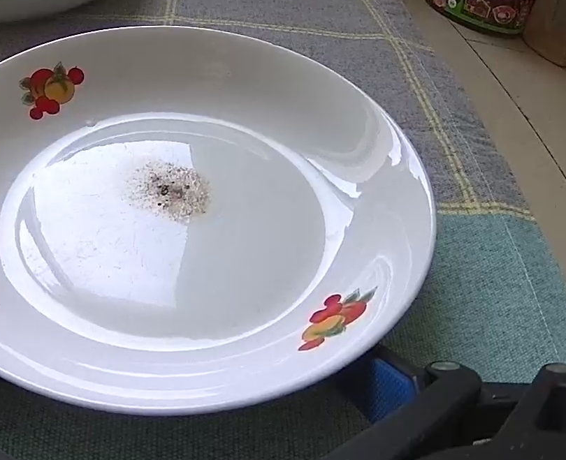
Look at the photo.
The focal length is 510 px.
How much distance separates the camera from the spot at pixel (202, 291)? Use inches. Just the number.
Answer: 6.3
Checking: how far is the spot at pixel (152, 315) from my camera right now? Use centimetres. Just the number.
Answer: 15.1
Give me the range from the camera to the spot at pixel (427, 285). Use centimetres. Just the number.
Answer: 18.9
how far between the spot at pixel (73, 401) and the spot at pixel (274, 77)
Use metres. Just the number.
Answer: 0.165
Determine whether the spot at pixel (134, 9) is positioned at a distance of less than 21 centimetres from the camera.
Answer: No
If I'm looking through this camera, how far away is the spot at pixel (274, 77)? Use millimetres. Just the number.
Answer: 221
